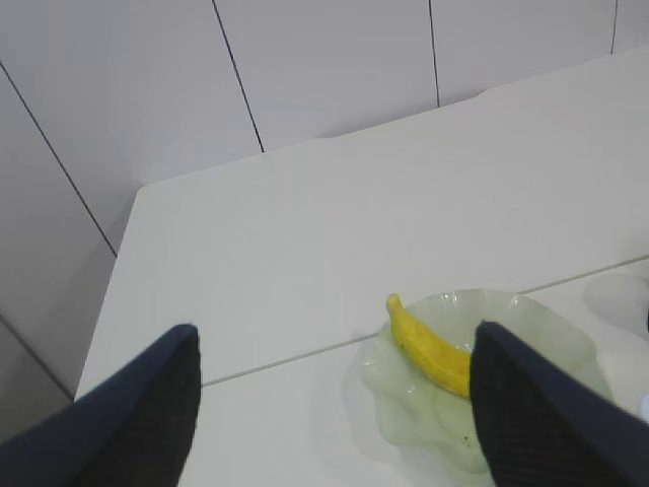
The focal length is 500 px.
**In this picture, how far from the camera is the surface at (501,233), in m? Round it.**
0.71 m

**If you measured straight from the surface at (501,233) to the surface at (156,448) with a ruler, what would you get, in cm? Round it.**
68 cm

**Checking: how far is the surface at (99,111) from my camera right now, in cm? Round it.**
100 cm

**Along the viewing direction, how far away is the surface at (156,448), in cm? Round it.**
9 cm

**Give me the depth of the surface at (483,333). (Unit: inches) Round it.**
4 in

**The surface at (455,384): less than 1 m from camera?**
yes

